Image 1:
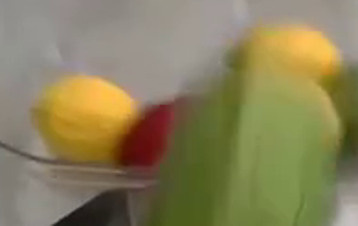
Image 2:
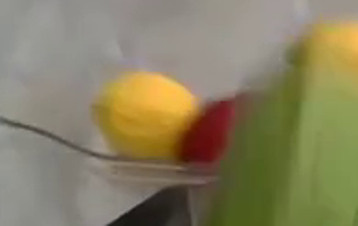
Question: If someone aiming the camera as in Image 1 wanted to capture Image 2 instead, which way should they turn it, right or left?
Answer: left

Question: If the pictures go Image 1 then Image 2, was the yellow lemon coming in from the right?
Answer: no

